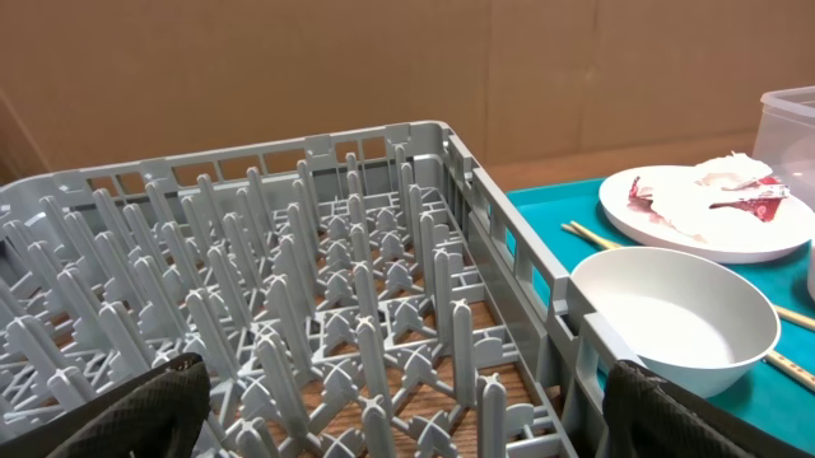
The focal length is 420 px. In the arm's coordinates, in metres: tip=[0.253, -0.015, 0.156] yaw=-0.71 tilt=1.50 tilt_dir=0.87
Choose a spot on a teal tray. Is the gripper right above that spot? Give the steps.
Teal tray: at (765, 400)
Spot straight below the gripper: below the image
Error right in the image ≈ 0.209 m
Error up in the image ≈ 0.103 m
Image right, in the arm's axes = (cos(yaw), sin(yaw)) = (cos(-0.71), sin(-0.71)) = (0.758, -0.652)
Image up, in the arm's axes = (-sin(yaw), cos(yaw)) = (0.652, 0.758)
Move = error right · image right + error up · image up = 0.209 · (0.758, -0.652) + 0.103 · (0.652, 0.758) = (0.226, -0.058) m
Target = tip + move = (0.253, -0.015) + (0.226, -0.058) = (0.479, -0.073) m
Length of the move = √(0.226² + (-0.058)²) = 0.233 m
Lined up (within 0.02 m)? 0.233 ≥ 0.02, so no
